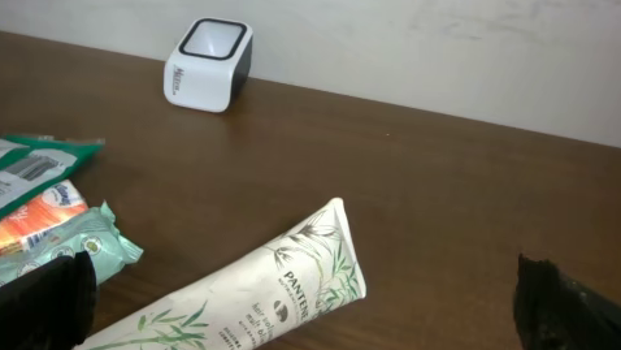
What is the fingertip distance to the white tube?
~17.5 centimetres
